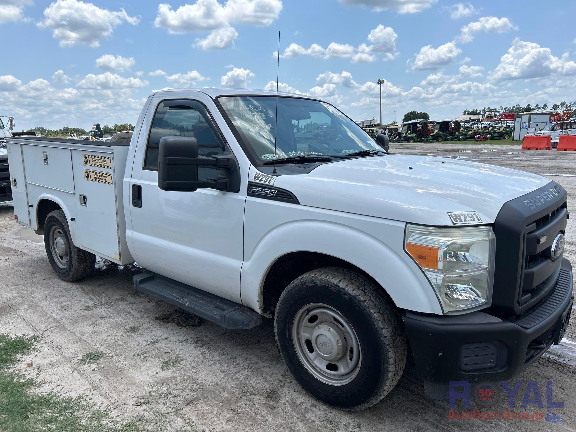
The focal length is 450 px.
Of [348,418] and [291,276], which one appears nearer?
[348,418]

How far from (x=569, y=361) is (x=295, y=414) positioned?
218 cm

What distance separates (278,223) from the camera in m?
2.94

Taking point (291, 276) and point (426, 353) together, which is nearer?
point (426, 353)

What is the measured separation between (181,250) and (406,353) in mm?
1974

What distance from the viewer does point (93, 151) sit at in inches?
173

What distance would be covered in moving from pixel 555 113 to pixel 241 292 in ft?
161

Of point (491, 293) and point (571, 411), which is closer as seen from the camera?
point (491, 293)

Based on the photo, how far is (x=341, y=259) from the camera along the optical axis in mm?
2754

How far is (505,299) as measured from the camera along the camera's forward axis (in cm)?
237

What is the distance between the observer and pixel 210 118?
345 cm

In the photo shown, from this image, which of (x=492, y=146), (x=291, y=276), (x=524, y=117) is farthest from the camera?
(x=524, y=117)

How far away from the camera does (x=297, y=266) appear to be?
324 cm

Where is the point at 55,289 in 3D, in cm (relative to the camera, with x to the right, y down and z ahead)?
(-271, 86, 520)

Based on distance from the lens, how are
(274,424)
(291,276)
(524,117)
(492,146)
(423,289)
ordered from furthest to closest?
(524,117) > (492,146) > (291,276) > (274,424) > (423,289)

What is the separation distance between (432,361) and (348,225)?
33.9 inches

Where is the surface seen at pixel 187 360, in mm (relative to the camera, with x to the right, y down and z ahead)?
(-798, 1154, 3555)

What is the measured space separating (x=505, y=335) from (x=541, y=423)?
89 centimetres

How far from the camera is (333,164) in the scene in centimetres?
311

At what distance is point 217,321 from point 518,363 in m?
2.01

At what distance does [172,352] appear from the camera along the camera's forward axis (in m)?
3.69

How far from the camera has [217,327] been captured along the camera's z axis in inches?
164

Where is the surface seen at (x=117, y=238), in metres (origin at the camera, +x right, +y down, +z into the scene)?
(-1.65, 0.22, 4.30)
